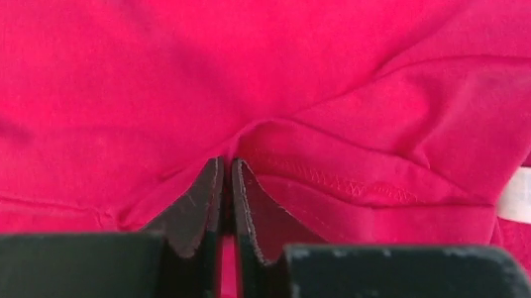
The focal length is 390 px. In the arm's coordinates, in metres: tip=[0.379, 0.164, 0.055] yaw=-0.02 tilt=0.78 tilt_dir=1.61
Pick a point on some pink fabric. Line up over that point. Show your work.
Pink fabric: pixel (105, 77)
Where the gripper would land: (231, 160)
Error right in the picture ~ -0.056 m
Error up in the picture ~ 0.036 m
Picture right, in the arm's axes = (cos(yaw), sin(yaw)) = (cos(-0.02), sin(-0.02)) = (1.000, -0.020)
Picture up, in the arm's axes = (-sin(yaw), cos(yaw)) = (0.020, 1.000)
Move = error right * picture right + error up * picture up = -0.056 * (1.000, -0.020) + 0.036 * (0.020, 1.000) = (-0.055, 0.037) m
New position = tip + move = (0.379, 0.164) + (-0.055, 0.037) = (0.324, 0.201) m
Length of the move = sqrt((-0.055)**2 + 0.037**2) = 0.066 m
Already lined up (within 0.02 m)? 0.066 >= 0.02, so no
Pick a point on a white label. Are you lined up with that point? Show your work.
White label: pixel (526, 196)
Where the gripper would land: (231, 160)
Error right in the picture ~ 0.131 m
Error up in the picture ~ -0.017 m
Picture right, in the arm's axes = (cos(yaw), sin(yaw)) = (cos(-0.02), sin(-0.02)) = (1.000, -0.020)
Picture up, in the arm's axes = (-sin(yaw), cos(yaw)) = (0.020, 1.000)
Move = error right * picture right + error up * picture up = 0.131 * (1.000, -0.020) + (-0.017) * (0.020, 1.000) = (0.131, -0.020) m
New position = tip + move = (0.379, 0.164) + (0.131, -0.020) = (0.510, 0.144) m
Length of the move = sqrt(0.131**2 + (-0.020)**2) = 0.133 m
Lined up (within 0.02 m)? 0.133 >= 0.02, so no
